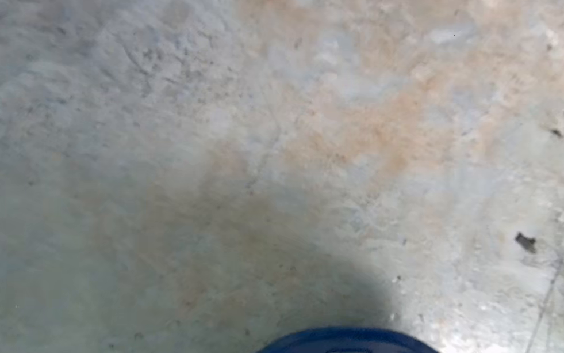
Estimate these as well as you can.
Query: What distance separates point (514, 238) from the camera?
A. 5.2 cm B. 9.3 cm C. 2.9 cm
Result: B
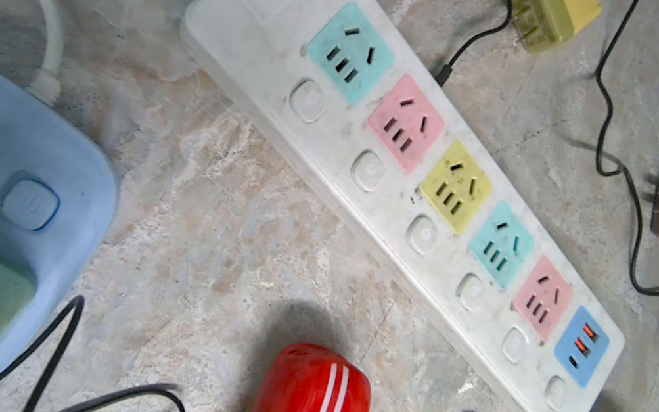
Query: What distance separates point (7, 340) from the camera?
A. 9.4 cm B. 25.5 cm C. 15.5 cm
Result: C
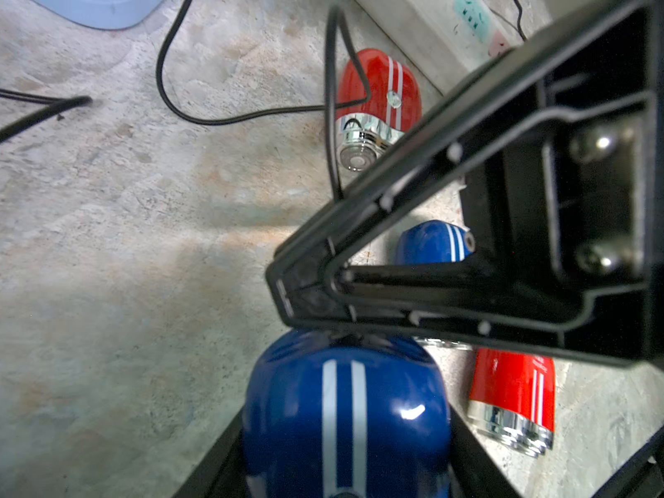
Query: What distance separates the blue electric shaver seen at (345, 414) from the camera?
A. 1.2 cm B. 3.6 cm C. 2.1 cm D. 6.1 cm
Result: D
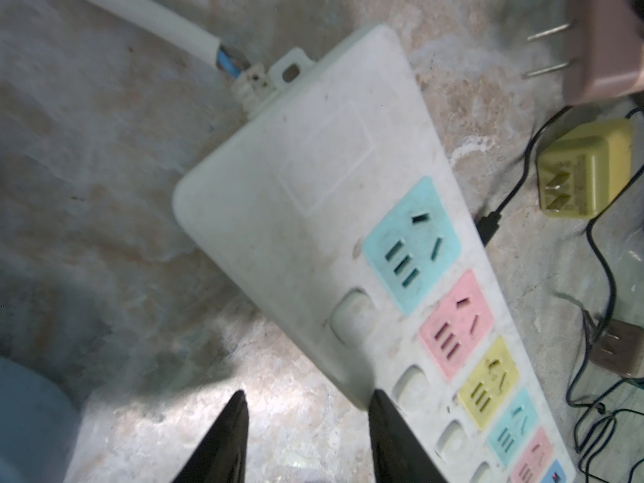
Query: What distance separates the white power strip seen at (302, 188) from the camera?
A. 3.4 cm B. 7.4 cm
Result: B
